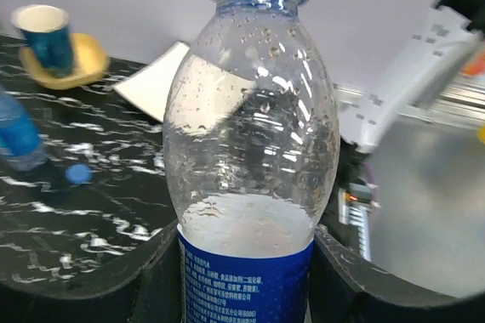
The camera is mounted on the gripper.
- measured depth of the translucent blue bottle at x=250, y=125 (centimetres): 9.2
